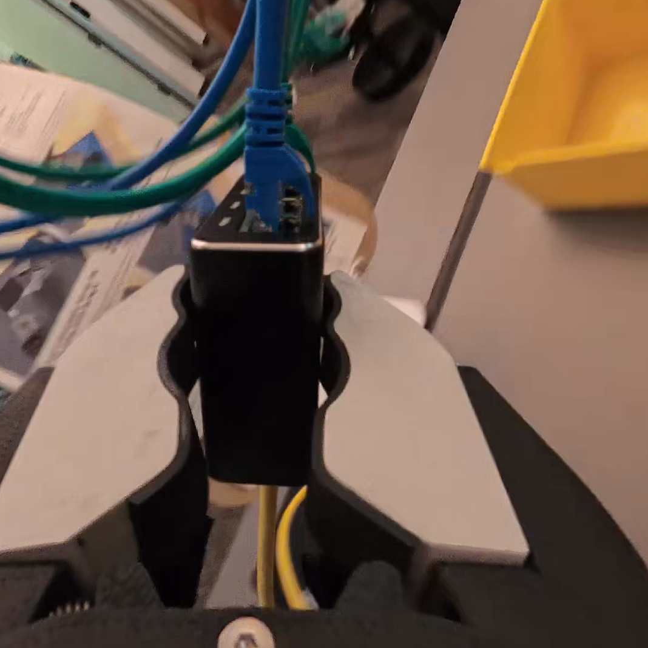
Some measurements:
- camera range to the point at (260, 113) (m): 0.095
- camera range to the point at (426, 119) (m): 0.748
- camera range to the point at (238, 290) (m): 0.099
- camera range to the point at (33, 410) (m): 0.078
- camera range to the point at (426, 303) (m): 0.612
